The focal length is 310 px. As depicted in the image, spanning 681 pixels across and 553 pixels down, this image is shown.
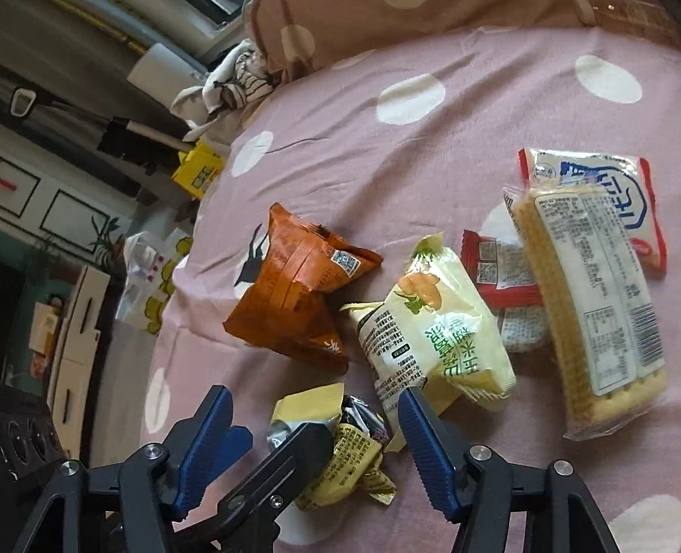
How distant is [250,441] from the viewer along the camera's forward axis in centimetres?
16.9

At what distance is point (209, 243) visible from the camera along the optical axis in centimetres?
31.4

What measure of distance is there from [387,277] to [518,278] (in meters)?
0.08

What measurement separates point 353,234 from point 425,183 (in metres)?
0.06

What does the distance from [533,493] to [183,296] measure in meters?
0.30

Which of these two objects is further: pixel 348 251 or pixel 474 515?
pixel 348 251

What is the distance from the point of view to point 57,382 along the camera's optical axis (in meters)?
1.16

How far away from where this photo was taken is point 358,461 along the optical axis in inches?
4.55

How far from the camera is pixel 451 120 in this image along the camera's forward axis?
20.8cm

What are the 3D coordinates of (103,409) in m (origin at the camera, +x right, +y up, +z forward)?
(-1.441, -0.778, 1.337)

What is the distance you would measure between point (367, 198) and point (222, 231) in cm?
17.2

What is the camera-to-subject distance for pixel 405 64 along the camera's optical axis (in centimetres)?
27.6

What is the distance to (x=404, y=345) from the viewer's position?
0.13 m

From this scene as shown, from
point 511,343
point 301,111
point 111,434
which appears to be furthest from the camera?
point 111,434

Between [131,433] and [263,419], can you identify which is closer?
[263,419]

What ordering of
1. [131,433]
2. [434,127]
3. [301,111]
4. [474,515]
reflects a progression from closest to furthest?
[474,515] < [434,127] < [301,111] < [131,433]

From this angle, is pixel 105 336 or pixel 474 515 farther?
pixel 105 336

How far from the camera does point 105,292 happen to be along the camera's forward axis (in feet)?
5.04

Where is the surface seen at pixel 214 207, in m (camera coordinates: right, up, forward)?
(-0.151, 0.088, 0.347)

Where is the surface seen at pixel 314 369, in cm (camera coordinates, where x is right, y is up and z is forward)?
(-1.6, -5.8, 18.6)

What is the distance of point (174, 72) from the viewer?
27.69 inches

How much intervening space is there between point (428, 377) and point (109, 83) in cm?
142.2

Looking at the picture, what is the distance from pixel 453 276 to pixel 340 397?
3.00 inches
